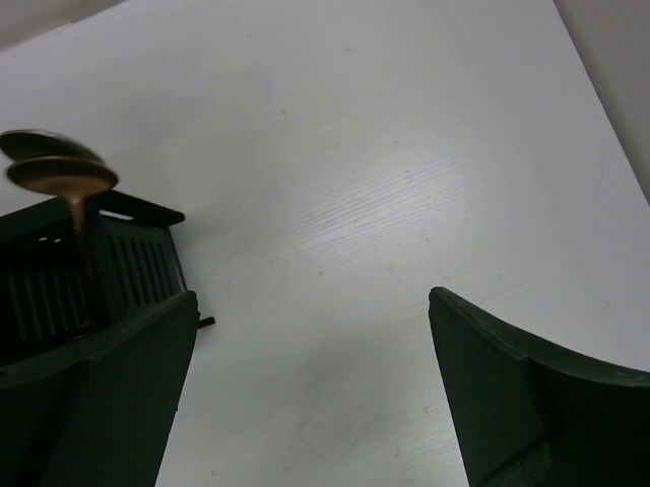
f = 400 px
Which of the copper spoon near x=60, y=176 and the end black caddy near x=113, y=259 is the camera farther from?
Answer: the end black caddy
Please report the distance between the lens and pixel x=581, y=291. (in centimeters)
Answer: 34.1 cm
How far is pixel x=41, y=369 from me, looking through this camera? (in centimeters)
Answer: 7.8 cm
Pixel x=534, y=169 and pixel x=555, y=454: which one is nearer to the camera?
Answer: pixel x=555, y=454
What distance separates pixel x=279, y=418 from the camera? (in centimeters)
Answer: 35.6 cm
